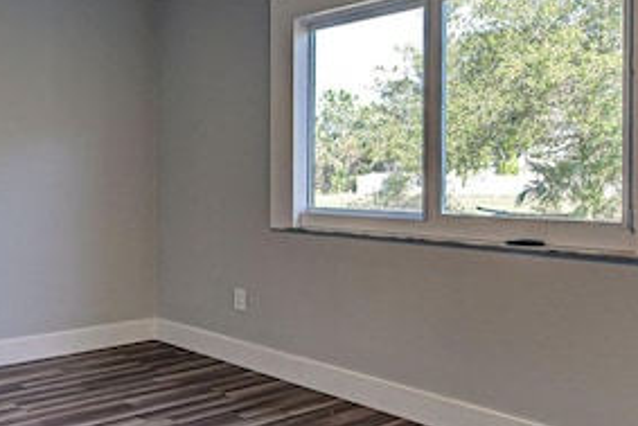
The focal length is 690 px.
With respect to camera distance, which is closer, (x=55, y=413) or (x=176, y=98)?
(x=55, y=413)

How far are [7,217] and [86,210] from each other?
0.51 m

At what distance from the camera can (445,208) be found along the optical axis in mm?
3130

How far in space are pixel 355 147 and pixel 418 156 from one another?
1.29ft

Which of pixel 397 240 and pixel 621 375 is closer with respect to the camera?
pixel 621 375

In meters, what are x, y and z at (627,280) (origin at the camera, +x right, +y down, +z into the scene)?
(1.03, 0.23, 2.58)

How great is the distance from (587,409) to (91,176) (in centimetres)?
294

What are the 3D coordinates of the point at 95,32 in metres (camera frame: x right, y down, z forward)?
(-1.39, -1.12, 4.15)

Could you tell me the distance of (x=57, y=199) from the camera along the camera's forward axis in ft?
13.1

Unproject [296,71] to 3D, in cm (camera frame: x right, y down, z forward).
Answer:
(-13, -74, 366)

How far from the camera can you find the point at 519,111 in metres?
2.88

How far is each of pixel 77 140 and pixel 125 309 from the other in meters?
1.13

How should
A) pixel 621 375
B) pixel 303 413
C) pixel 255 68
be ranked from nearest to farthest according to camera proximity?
pixel 621 375 < pixel 303 413 < pixel 255 68

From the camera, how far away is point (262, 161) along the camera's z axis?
384cm

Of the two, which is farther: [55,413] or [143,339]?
[143,339]

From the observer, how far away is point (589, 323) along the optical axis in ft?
8.76

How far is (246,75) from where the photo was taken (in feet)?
12.8

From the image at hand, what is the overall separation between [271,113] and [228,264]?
36.2 inches

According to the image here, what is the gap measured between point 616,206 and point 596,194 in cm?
8

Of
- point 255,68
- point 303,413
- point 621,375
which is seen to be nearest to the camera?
point 621,375

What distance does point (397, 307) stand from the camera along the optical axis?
10.6 feet

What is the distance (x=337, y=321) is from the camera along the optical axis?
137 inches

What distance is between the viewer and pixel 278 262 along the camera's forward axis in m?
3.76
